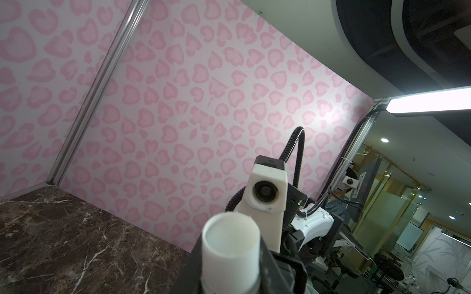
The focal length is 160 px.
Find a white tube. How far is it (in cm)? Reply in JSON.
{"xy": [231, 231], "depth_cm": 7.3}
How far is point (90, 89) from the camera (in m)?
0.599
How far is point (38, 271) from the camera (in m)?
0.374
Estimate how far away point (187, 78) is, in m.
0.666
